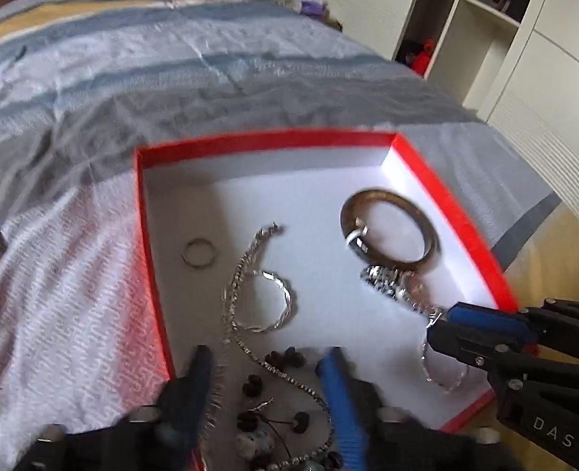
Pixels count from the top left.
[request] Report the depth value at the spot at pixel column 249, row 102. Answer in inches.
[reply] Approximately 12.6 in
[request] Report the depth value at the spot at pixel column 58, row 395. Answer in inches.
[reply] Approximately 4.2 in
[request] Report the depth value at the spot at pixel column 146, row 393. Answer in inches.
[reply] Approximately 4.8 in
[request] Report the depth value at the spot at pixel column 122, row 202. Answer in inches.
[reply] Approximately 7.7 in
[request] Report the depth value at the spot at pixel column 118, row 408. Answer in inches.
[reply] Approximately 4.5 in
